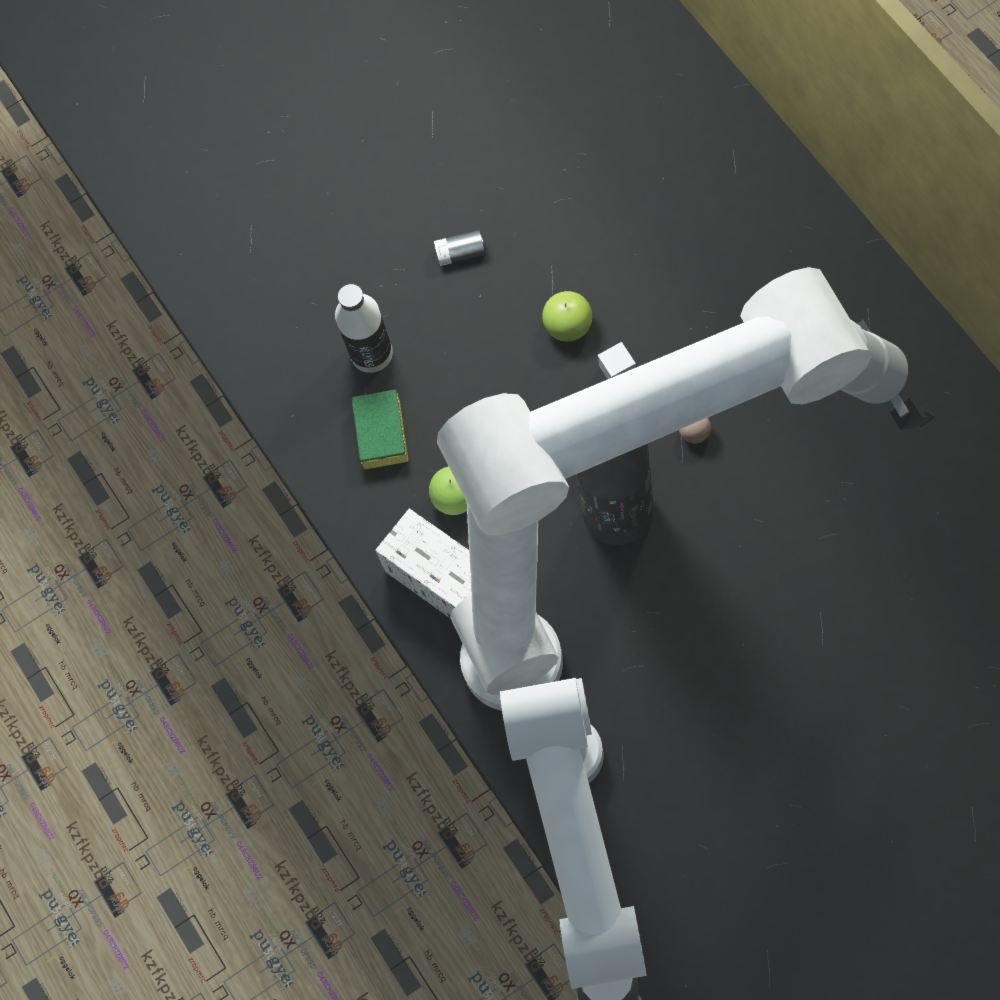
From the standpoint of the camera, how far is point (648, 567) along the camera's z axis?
252.9cm

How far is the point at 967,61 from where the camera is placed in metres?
3.70

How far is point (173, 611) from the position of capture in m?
3.48

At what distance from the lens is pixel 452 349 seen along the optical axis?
2.66 m

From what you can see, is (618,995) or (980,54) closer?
(618,995)

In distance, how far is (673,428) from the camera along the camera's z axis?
199.4 centimetres

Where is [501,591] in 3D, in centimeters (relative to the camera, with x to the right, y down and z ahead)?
(0.2, 9.6, 217.2)

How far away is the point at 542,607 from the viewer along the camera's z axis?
252.4cm

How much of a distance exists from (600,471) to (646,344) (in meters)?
0.36

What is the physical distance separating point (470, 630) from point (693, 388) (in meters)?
0.52

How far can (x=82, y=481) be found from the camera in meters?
3.58

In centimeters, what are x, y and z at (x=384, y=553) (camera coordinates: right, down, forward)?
(-13.9, 6.4, 248.5)

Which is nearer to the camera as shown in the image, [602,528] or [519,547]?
[519,547]

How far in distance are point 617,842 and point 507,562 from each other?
0.48 meters

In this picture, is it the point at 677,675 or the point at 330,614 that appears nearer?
the point at 677,675

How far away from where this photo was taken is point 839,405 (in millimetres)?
2580

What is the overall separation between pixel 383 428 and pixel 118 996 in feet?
3.87
